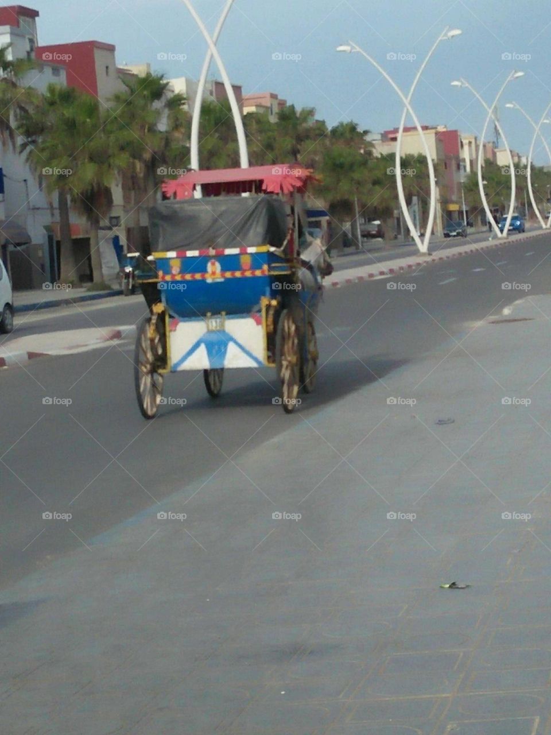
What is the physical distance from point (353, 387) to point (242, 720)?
9.53 metres

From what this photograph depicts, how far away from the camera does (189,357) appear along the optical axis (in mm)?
11961

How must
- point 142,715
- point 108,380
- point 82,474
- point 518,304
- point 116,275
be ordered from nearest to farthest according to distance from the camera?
point 142,715, point 82,474, point 108,380, point 518,304, point 116,275

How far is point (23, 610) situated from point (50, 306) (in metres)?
35.5

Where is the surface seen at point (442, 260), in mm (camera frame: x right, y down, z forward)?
(6996, -4491, 51375)

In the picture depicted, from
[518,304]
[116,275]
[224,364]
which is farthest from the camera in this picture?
[116,275]

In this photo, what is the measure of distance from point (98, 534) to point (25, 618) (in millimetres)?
1671

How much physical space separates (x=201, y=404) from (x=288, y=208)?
2.26m

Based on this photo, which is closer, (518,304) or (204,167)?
(518,304)

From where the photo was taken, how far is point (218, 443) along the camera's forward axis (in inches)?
408

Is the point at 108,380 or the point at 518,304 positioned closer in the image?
the point at 108,380

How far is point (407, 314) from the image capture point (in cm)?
2350

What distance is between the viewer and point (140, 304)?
118ft

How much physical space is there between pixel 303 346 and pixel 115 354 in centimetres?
709

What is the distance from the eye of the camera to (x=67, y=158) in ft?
155

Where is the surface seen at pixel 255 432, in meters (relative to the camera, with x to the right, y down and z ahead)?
(-0.18, 0.58, 10.84)

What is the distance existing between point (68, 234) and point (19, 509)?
139ft

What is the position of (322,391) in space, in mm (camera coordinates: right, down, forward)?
(517, 266, 13367)

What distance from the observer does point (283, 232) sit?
1241 centimetres

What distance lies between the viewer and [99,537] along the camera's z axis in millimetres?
7223

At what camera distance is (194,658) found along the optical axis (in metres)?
4.84

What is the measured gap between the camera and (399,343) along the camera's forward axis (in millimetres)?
18016

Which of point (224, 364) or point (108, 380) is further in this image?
point (108, 380)
